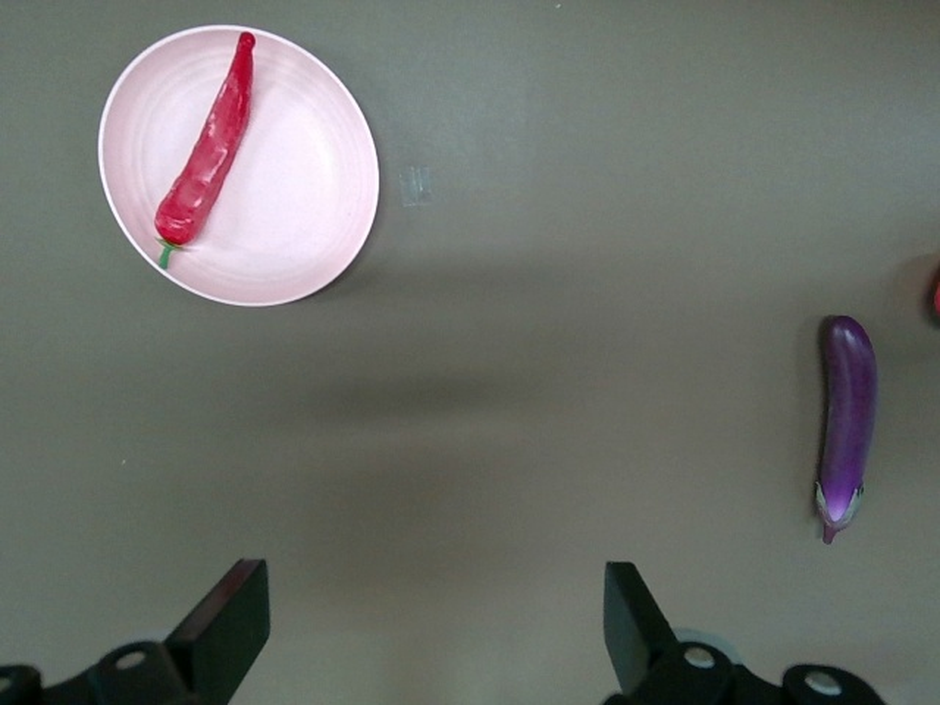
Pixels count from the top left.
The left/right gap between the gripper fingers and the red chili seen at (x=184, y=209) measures 205 millimeters left.
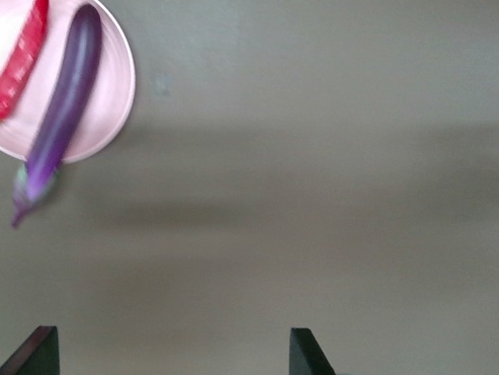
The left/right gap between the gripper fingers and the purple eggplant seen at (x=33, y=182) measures 171 millimeters left.
